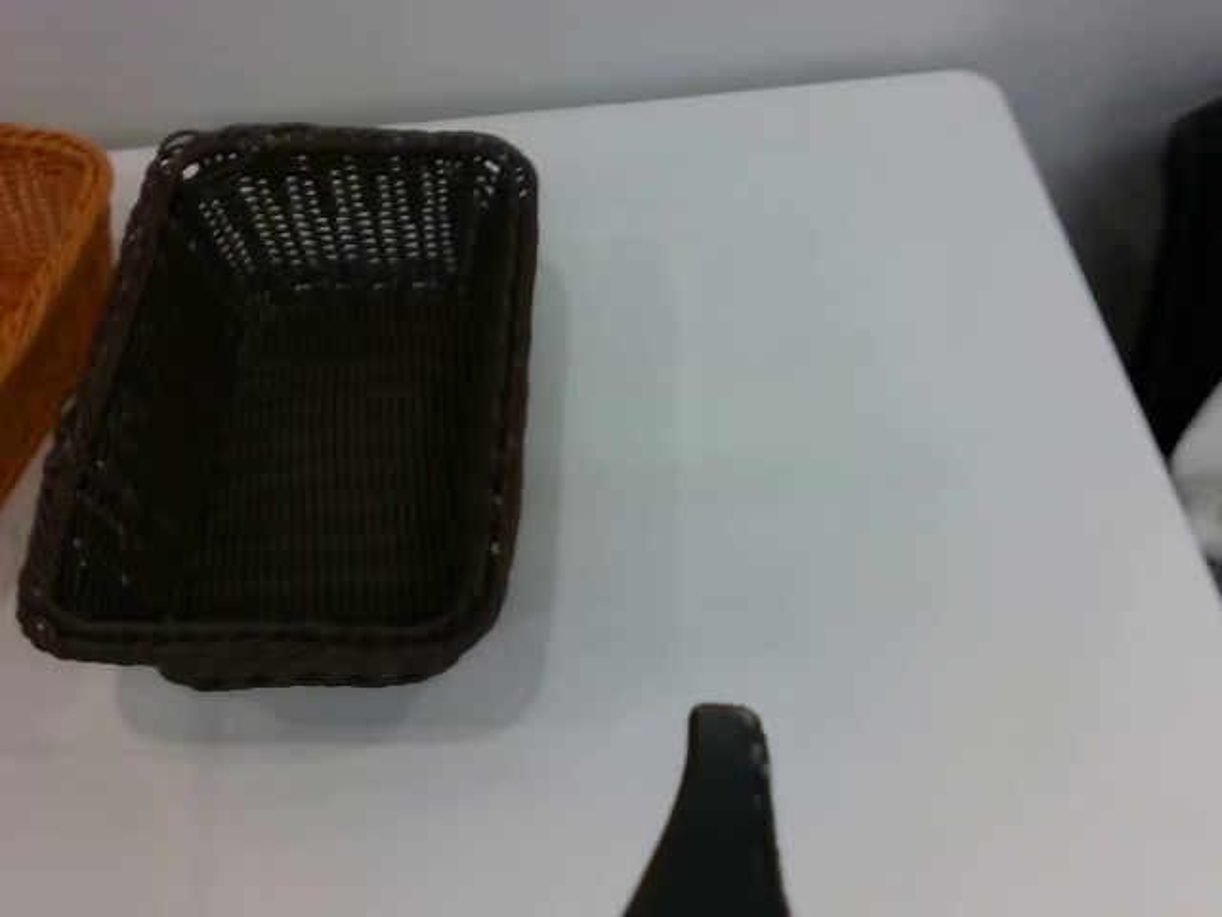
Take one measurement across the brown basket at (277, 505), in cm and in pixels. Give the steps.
Physical size ≈ 20.7 cm
Opposite edges: (76, 394), (524, 422)
Apparent size = √((524 - 76)² + (422 - 394)²) = 449 px
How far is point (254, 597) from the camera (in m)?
0.57
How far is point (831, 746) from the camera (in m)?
0.52
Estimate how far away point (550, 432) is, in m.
0.62
